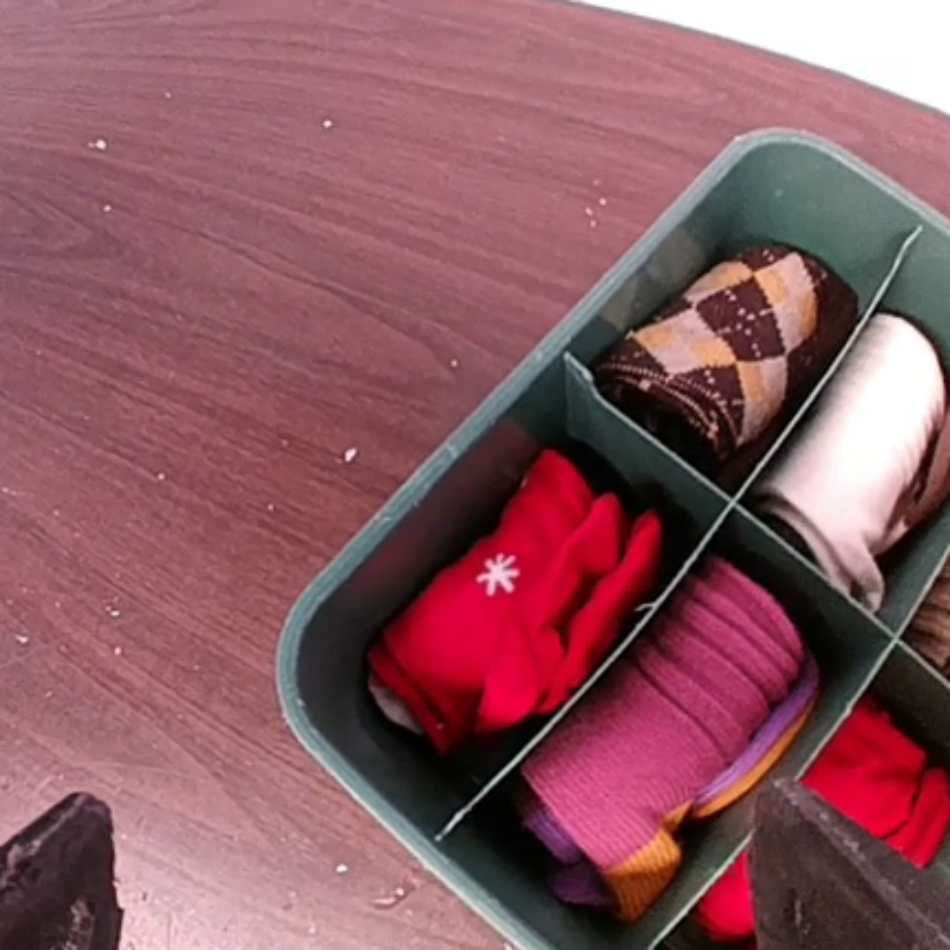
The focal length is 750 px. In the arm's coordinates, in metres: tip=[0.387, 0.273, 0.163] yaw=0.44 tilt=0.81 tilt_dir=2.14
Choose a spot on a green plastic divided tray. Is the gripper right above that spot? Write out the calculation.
Green plastic divided tray: pixel (790, 186)
Where the gripper would land: (489, 794)
Offset right in the image ≈ 0.111 m
Offset up in the image ≈ 0.177 m
Image right, in the arm's axes = (cos(yaw), sin(yaw)) = (cos(0.44), sin(0.44)) = (0.905, 0.426)
Image up, in the arm's axes = (-sin(yaw), cos(yaw)) = (-0.426, 0.905)
Move = offset right × image right + offset up × image up = 0.111 × (0.905, 0.426) + 0.177 × (-0.426, 0.905) = (0.025, 0.207) m
New position = tip + move = (0.387, 0.273) + (0.025, 0.207) = (0.412, 0.480) m
Length of the move = √(0.025² + 0.207²) = 0.209 m
Lined up (within 0.02 m)? 0.209 ≥ 0.02, so no
